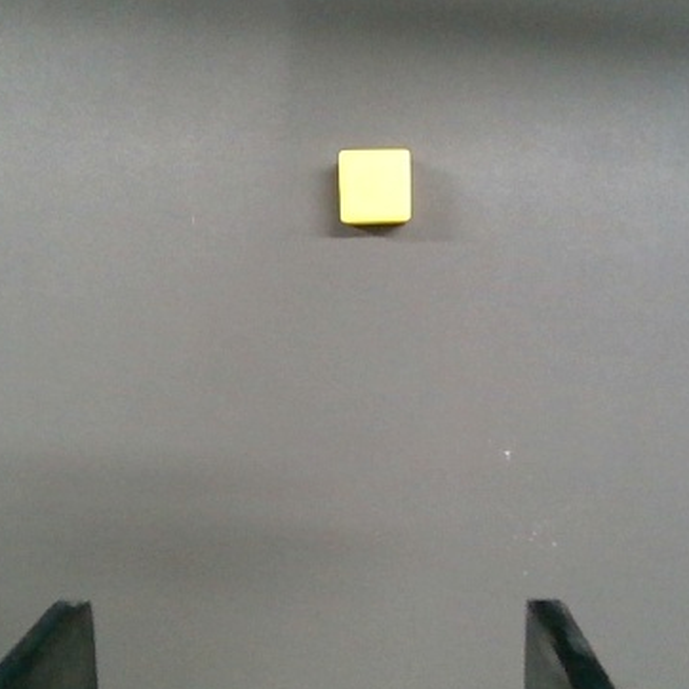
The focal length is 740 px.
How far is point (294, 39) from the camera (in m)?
0.553
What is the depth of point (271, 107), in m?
0.561
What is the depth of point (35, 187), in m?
0.579
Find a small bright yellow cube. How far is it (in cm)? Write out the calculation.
Location: (374, 174)
Opposite edges: (374, 149), (374, 223)
Span in pixels = 223 - 149 = 74 px
Physical span: about 5.1 cm
Depth = focal length * physical span / span in pixels = 740 * 5.1 / 74 = 51.0 cm
